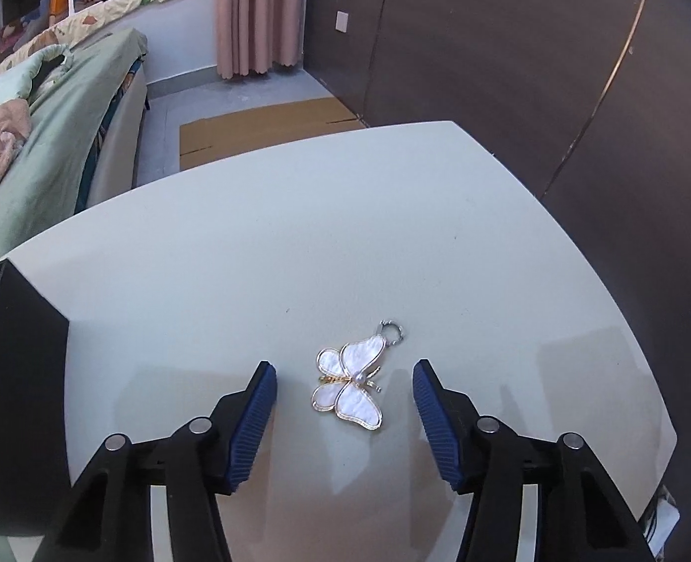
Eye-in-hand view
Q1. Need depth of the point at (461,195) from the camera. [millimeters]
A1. roughly 202 mm

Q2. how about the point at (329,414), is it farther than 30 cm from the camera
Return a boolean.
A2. false

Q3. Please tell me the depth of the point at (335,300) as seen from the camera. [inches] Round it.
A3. roughly 6 in

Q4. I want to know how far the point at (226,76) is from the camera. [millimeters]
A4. roughly 1161 mm

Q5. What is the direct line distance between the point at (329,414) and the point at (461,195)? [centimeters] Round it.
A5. roughly 17 cm

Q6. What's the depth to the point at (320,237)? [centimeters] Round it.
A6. roughly 17 cm

